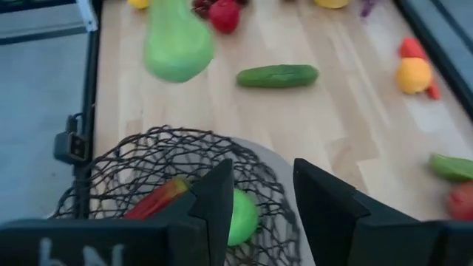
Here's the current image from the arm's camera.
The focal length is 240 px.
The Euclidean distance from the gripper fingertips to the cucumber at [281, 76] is 15 inches.
